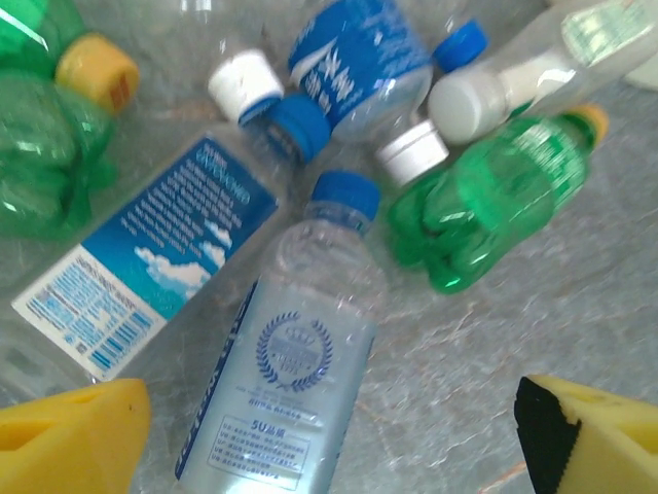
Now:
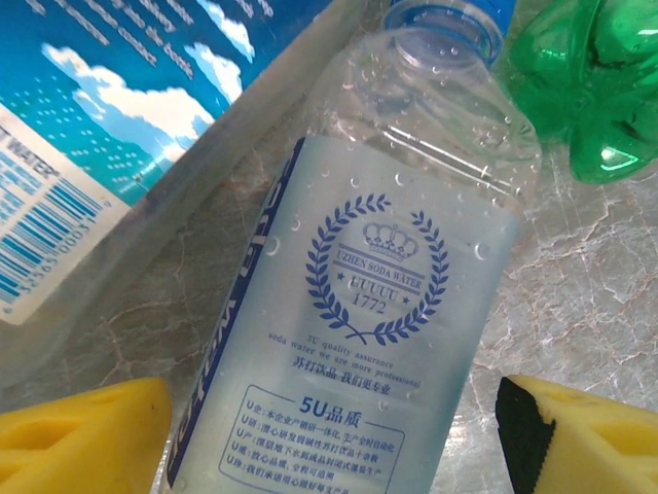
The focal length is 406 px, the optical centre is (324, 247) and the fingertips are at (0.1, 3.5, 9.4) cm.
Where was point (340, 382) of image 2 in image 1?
[273, 412]
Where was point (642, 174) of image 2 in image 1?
[492, 284]
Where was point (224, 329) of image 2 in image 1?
[211, 388]
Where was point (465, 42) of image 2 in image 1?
[347, 225]
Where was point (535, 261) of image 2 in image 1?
[422, 345]
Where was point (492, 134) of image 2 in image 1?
[357, 276]
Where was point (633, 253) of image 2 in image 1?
[493, 338]
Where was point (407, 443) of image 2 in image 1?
[312, 447]
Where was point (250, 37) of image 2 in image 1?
[230, 236]
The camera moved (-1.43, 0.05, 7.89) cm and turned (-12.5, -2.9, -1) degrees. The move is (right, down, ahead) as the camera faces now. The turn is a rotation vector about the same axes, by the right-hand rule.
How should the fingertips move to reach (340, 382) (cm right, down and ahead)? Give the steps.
Same point in image 1: (273, 412)
Lens distortion: small
With the camera's turn undone = (273, 412) rotated by (12.5, 2.9, 1) degrees = (294, 315)
Disparity in y = 315 - 382 = -67 px
Pixels from centre = 315 - 247 = 68 px
Depth = (focal length * move down - pixels from centre * move ahead) / disparity = (406 * 0.05 - 68 * 7.89) / (-67) = (20.3 - 536.52) / (-67) = -516.22 / (-67) = 7.7 cm
Right of the camera = (x - centre x) * depth / focal length = (340 - 324) * 7.7 / 406 = 0.3 cm
Down from the camera = (y - centre y) * depth / focal length = (382 - 247) * 7.7 / 406 = 2.6 cm
Offset = (right, down, depth) - fingertips = (0.3, 2.6, 7.7) - (0.1, 3.5, 9.4) = (0.2, -0.9, -1.7) cm
Would closing now pinch that exact spot? maybe
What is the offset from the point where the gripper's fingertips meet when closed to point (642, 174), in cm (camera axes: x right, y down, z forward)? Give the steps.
Same point in image 1: (492, 284)
Lens distortion: small
With the camera's turn undone = (492, 284) rotated by (12.5, 2.9, 1) degrees = (517, 198)
Disparity in x = 517 - 642 = -125 px
Pixels from centre = 517 - 324 = 193 px
Depth = (focal length * move right - pixels from centre * move ahead) / disparity = (406 * (-1.43) - 193 * 7.89) / (-125) = (-580.58 - 1522.77) / (-125) = -2103.35 / (-125) = 16.8 cm
Right of the camera ≈ 13.3 cm
Down from the camera ≈ -3.1 cm
Offset = (right, down, depth) - fingertips = (13.3, -3.1, 16.8) - (0.1, 3.5, 9.4) = (13.2, -6.6, 7.4) cm
Would closing now pinch that exact spot? no
